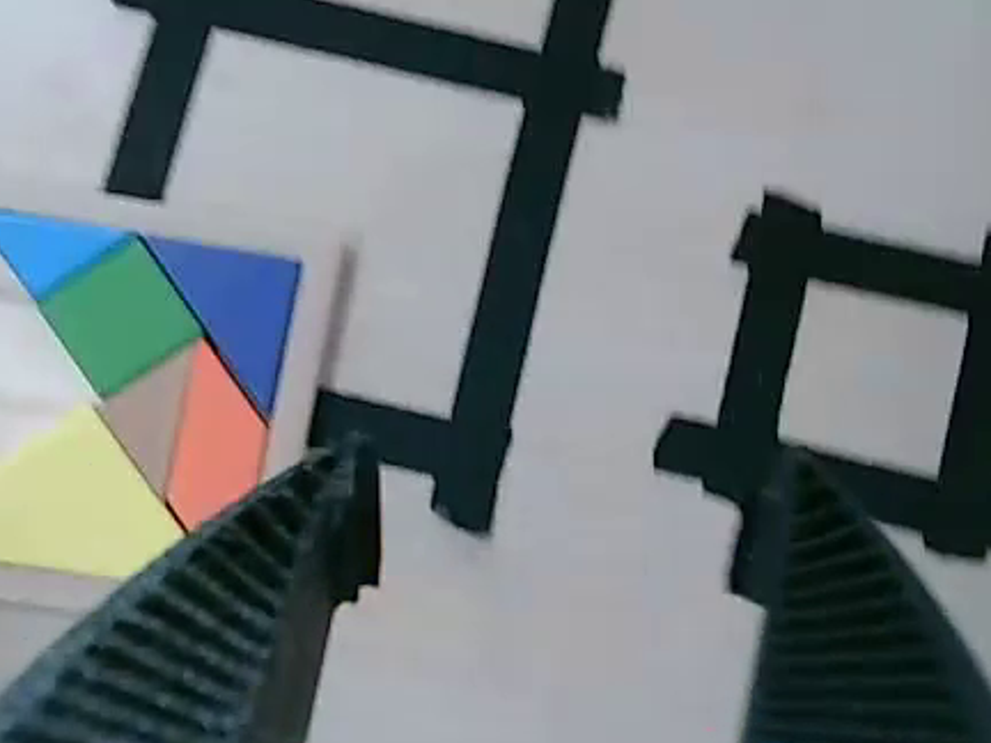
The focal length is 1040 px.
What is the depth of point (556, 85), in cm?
31.3
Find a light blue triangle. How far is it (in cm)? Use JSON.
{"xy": [42, 248], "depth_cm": 29.9}
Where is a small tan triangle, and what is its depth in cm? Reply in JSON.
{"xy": [145, 411], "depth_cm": 29.5}
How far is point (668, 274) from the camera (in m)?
0.312
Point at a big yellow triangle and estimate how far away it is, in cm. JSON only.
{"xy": [69, 503], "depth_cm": 29.4}
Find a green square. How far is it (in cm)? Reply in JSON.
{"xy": [120, 317], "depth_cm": 29.6}
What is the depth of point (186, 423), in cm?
29.6
